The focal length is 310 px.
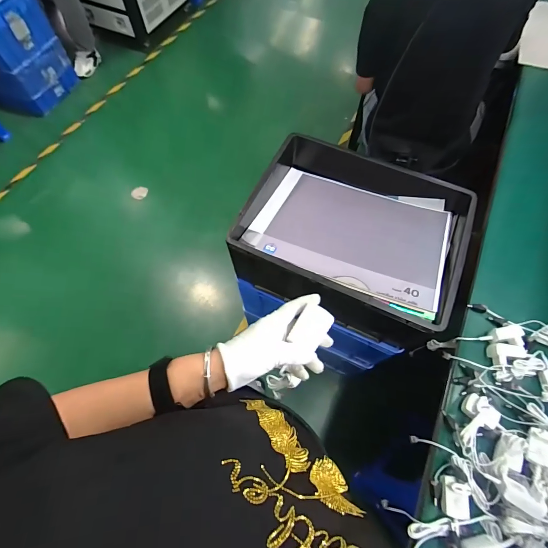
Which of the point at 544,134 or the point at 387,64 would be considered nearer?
the point at 387,64

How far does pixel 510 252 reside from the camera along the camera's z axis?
83.2 cm

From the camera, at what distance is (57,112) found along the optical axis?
2.016 meters

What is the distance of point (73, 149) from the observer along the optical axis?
1934mm

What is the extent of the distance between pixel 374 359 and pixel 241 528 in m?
0.894

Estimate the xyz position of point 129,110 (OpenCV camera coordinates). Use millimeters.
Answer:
(-981, -1109, 2117)

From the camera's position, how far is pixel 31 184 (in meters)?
1.823

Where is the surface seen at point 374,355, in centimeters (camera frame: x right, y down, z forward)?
(34.6, 27.9, 106.9)

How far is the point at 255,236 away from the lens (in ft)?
2.684

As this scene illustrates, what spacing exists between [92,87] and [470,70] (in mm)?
2301

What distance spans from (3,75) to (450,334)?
8.269 feet

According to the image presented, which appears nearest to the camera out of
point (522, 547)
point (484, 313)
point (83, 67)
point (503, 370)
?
point (522, 547)

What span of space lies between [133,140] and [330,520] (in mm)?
2383

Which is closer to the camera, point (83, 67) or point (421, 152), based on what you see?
point (421, 152)

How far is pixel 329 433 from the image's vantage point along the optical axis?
1305mm

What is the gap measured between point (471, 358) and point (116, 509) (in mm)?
690

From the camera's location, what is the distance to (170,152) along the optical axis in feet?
7.751

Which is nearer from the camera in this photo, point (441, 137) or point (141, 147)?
point (441, 137)

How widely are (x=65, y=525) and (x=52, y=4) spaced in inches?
108.70

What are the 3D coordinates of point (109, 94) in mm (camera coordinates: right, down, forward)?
(-1123, -1224, 2125)

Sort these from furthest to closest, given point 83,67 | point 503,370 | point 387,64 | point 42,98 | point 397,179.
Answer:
point 83,67 → point 42,98 → point 387,64 → point 397,179 → point 503,370

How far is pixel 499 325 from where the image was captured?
2.296 feet

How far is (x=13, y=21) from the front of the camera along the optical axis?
1.662 m
